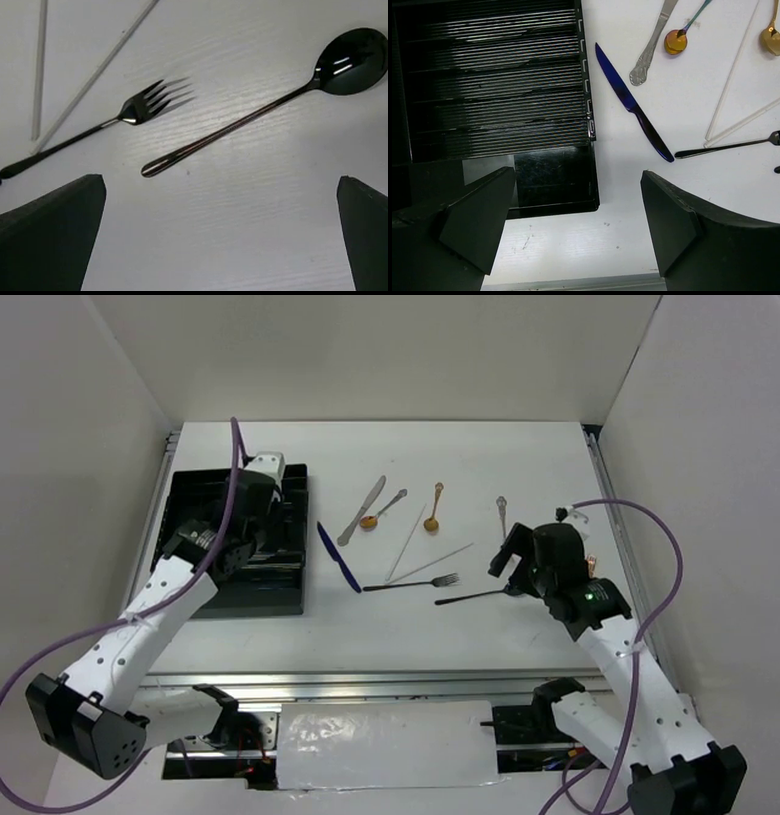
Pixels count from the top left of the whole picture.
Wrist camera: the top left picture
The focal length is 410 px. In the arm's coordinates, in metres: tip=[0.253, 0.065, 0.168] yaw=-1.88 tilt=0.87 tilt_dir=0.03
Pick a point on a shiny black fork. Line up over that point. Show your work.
Shiny black fork: pixel (136, 109)
Spot straight below the gripper: (308, 147)
Gap right in the picture ≈ -0.137 m
Gap up in the picture ≈ 0.025 m
Picture right, in the arm's axes = (cos(yaw), sin(yaw)) = (cos(-1.88), sin(-1.88)) = (-0.304, -0.953)
Picture up, in the arm's axes = (-sin(yaw), cos(yaw)) = (0.953, -0.304)
Move = gap right × picture right + gap up × picture up = -0.137 × (-0.304, -0.953) + 0.025 × (0.953, -0.304) = (0.065, 0.123) m
Goal = tip + move = (0.253, 0.065) + (0.065, 0.123) = (0.318, 0.188) m
Distance to move = √(0.065² + 0.123²) = 0.139 m
Lined up before moving (within 0.02 m)? 0.139 ≥ 0.02, so no
